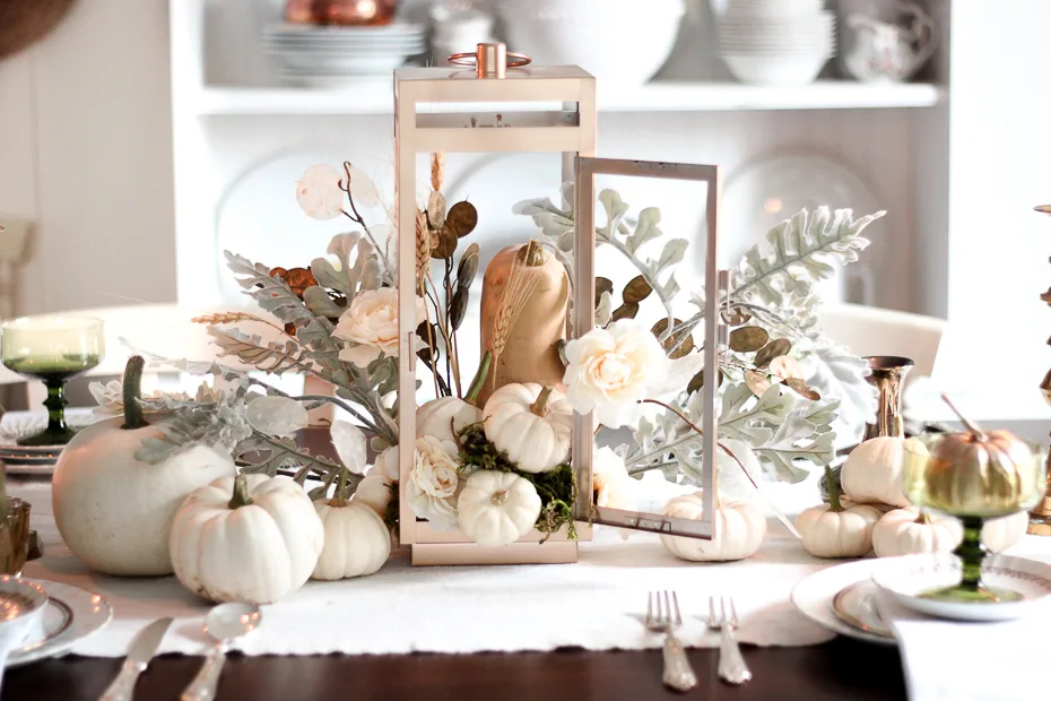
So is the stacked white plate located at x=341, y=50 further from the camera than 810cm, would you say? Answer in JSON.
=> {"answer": false}
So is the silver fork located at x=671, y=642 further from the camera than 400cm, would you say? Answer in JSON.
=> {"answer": false}
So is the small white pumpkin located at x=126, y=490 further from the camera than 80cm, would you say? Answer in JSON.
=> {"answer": true}
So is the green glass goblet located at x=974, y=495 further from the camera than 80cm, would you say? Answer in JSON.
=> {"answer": true}
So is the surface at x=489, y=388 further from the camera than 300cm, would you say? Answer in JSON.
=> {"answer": false}
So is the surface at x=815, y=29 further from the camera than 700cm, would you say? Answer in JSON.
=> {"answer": false}
